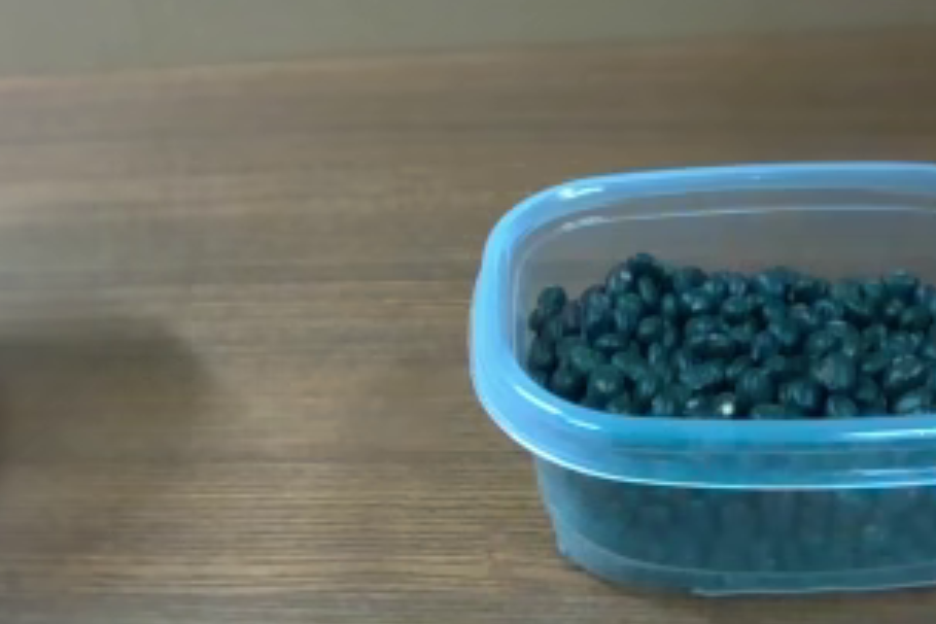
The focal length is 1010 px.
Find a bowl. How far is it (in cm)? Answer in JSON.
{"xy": [820, 505], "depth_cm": 23.1}
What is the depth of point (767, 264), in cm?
30.6
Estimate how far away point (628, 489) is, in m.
0.234
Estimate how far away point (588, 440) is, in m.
0.219
